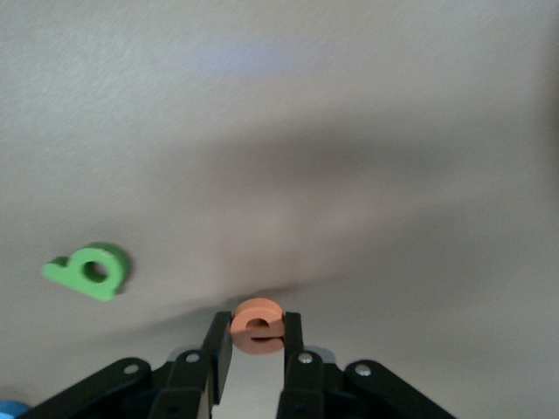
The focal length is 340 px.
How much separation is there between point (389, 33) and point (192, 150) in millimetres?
97

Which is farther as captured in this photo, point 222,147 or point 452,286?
point 452,286

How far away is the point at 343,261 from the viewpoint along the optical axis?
0.546 feet

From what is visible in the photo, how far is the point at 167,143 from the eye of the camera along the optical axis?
14.7cm

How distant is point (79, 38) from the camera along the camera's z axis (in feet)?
0.44

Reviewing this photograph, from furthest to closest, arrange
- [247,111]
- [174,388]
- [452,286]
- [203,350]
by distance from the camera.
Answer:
[452,286], [247,111], [203,350], [174,388]

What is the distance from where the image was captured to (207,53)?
0.14 metres

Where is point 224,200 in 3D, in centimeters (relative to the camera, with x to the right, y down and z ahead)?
(-2.6, -0.5, 15.5)

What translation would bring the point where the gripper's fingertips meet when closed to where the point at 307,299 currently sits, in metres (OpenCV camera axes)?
(0.024, -0.015, 0.007)

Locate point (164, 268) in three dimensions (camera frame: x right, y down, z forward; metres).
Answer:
(-0.056, 0.028, 0.162)

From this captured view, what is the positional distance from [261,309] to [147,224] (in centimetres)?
6.5

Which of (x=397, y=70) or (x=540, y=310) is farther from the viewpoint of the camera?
(x=540, y=310)

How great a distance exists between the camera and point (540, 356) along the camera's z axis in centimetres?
18.9

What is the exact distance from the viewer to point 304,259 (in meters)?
0.17

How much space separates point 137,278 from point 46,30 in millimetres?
111

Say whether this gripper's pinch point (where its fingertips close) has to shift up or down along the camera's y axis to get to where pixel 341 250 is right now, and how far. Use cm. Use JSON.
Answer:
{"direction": "up", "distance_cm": 4.0}

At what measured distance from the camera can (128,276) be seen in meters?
0.16

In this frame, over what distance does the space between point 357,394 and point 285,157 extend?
0.10m

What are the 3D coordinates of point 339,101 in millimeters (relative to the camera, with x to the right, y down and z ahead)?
(25, -47, 146)

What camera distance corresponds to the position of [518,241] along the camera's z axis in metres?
0.17

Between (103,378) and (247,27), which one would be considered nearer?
(103,378)

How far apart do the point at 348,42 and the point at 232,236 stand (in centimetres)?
9.9

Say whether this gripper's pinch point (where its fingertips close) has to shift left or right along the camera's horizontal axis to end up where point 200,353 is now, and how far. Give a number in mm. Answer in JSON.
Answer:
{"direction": "left", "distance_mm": 18}

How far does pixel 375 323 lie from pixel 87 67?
0.18 meters

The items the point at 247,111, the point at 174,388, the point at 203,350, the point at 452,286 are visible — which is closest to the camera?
the point at 174,388

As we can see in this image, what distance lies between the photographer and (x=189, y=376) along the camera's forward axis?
108 mm

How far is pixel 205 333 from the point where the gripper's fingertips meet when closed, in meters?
0.03
